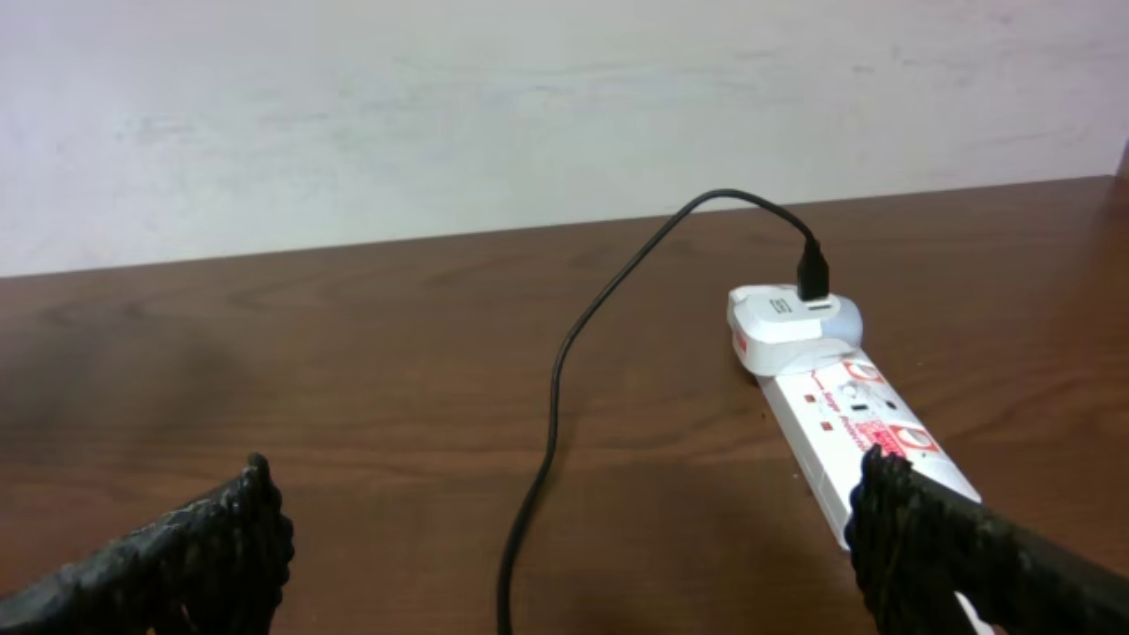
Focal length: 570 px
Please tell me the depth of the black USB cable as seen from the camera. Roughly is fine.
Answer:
33 cm
